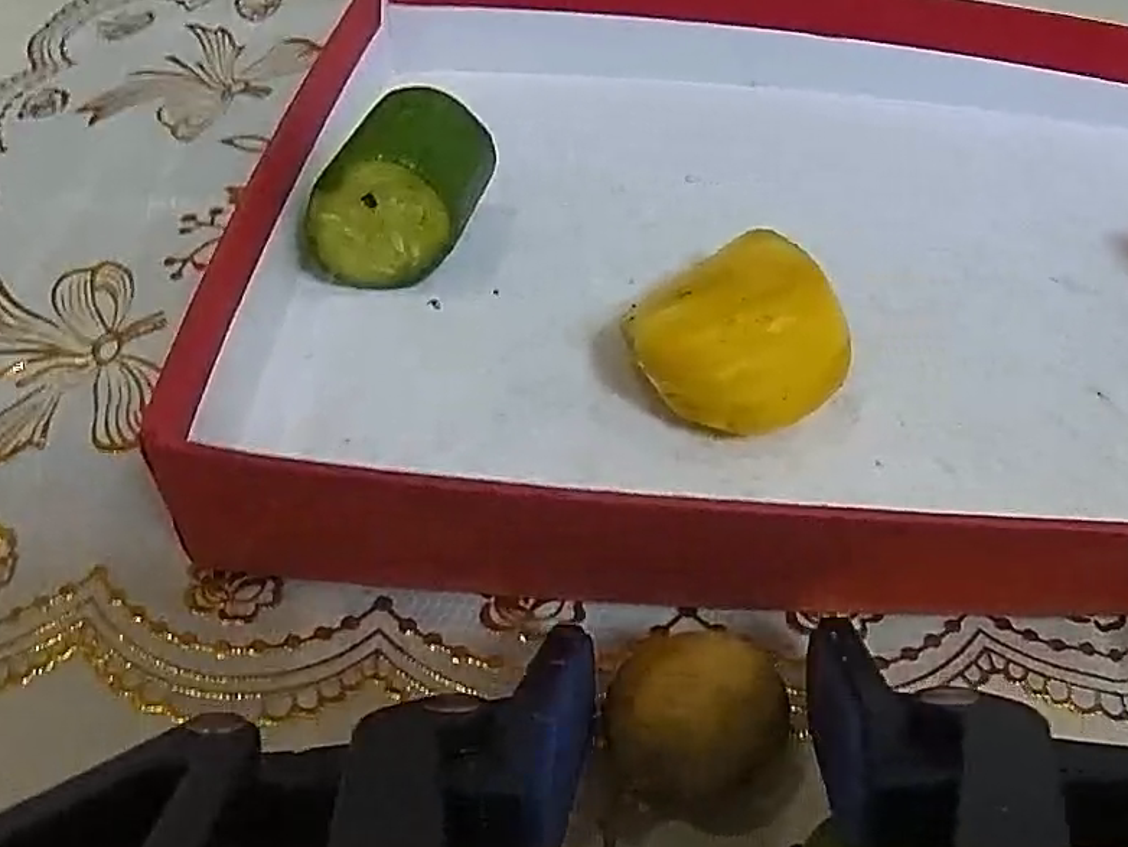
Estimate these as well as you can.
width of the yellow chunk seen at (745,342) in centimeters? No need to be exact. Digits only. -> 4
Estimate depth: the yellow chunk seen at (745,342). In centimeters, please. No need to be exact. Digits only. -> 20
